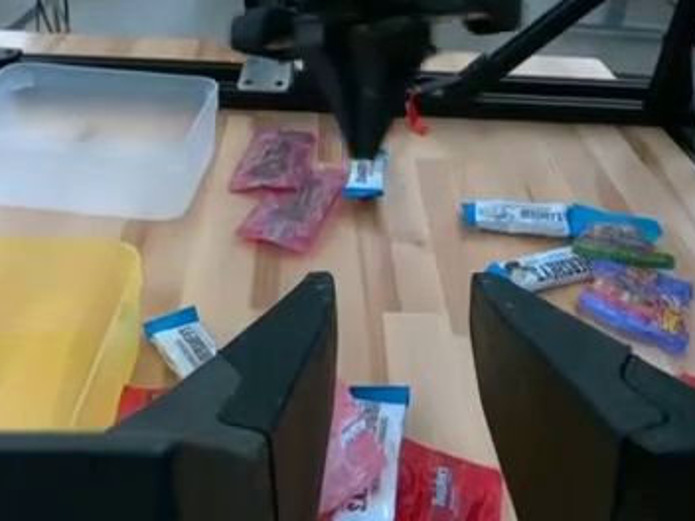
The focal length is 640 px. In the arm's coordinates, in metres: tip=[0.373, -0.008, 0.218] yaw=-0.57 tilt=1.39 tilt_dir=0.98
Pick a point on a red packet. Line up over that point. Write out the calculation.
Red packet: at (449, 486)
Going straight down, the gripper lands: below the image
Error right in the image ~ 0.054 m
Error up in the image ~ 0.111 m
Image right, in the arm's axes = (cos(yaw), sin(yaw)) = (cos(-0.57), sin(-0.57)) = (0.842, -0.540)
Image up, in the arm's axes = (-sin(yaw), cos(yaw)) = (0.540, 0.842)
Move = error right * image right + error up * image up = 0.054 * (0.842, -0.540) + 0.111 * (0.540, 0.842) = (0.105, 0.064) m
New position = tip + move = (0.373, -0.008) + (0.105, 0.064) = (0.478, 0.056) m
Distance to move = sqrt(0.105**2 + 0.064**2) = 0.123 m
Lined up before moving (within 0.02 m)? 0.123 >= 0.02, so no
